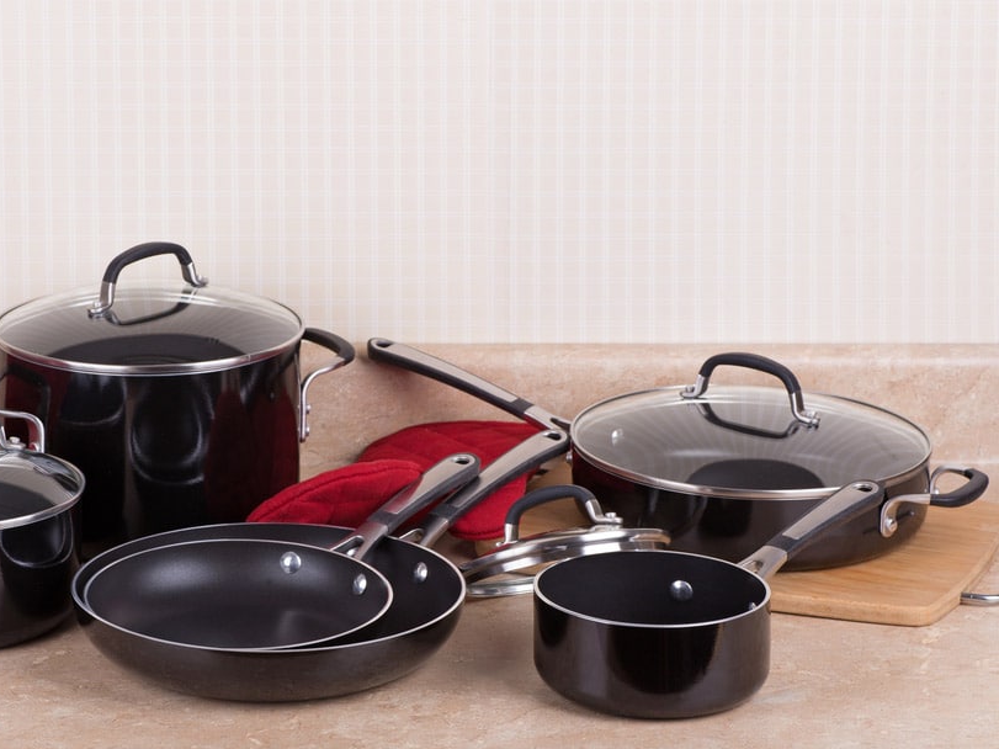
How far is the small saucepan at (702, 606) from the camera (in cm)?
223.2
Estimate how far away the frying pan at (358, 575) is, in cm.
223.5
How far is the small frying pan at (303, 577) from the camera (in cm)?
238.9
